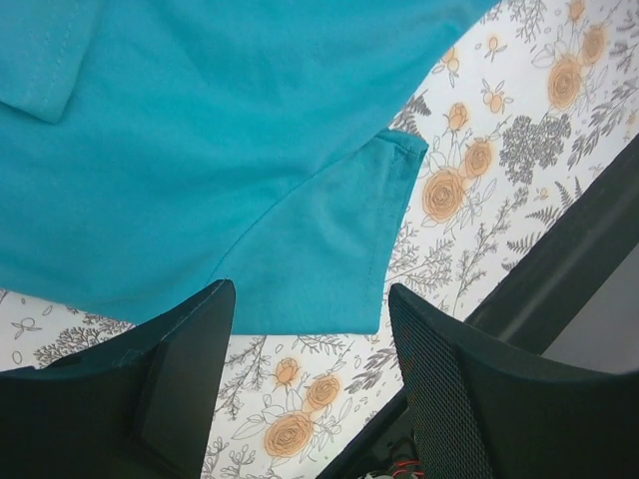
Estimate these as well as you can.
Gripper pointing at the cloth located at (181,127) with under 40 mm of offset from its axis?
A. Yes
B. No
B.

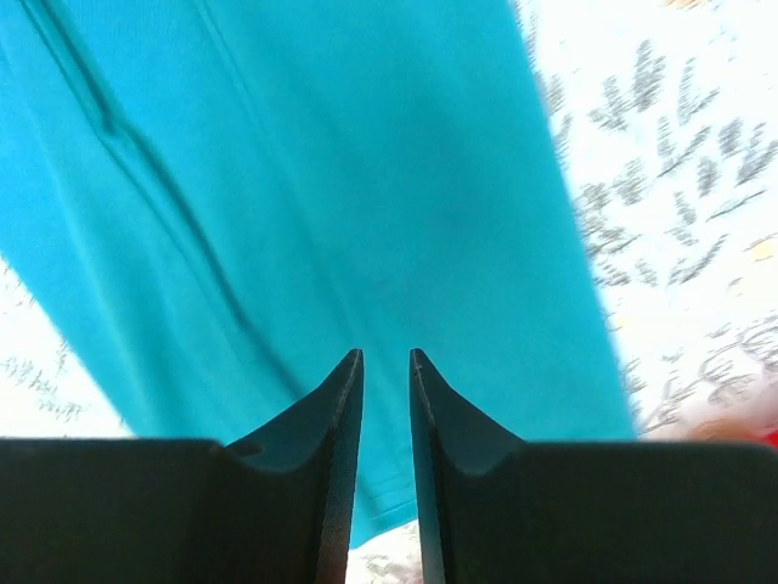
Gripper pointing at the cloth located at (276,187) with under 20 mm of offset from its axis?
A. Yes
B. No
B.

